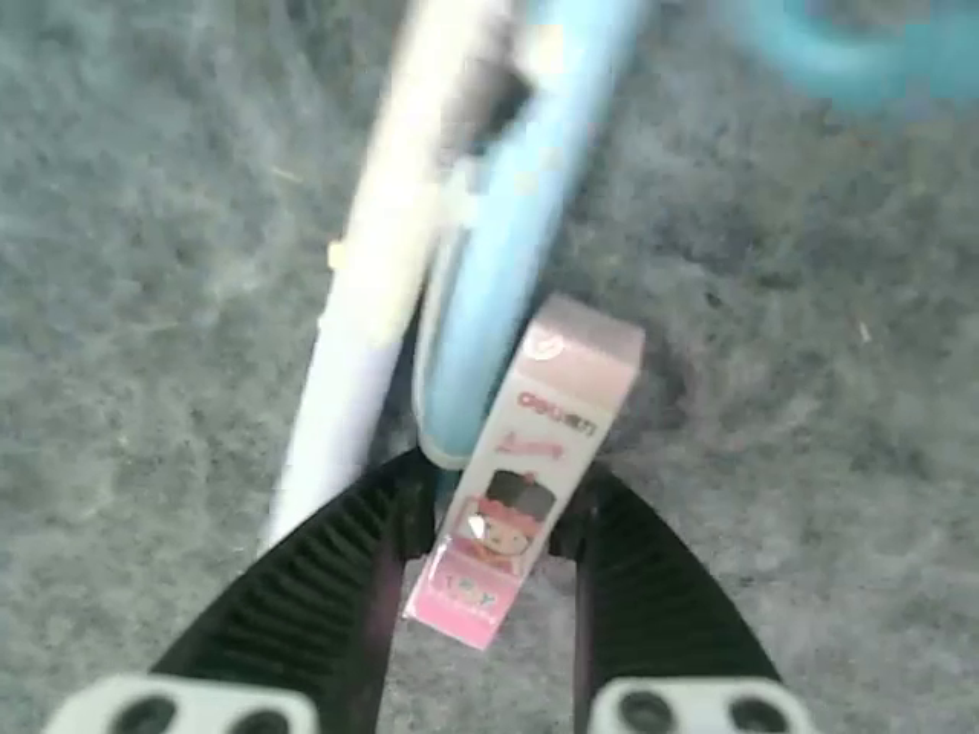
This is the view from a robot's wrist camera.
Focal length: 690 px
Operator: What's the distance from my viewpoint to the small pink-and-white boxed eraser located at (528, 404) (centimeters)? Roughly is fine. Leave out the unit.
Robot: 10
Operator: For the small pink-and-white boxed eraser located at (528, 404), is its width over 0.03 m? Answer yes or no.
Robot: No
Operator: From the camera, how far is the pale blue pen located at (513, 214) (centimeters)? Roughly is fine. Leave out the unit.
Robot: 9
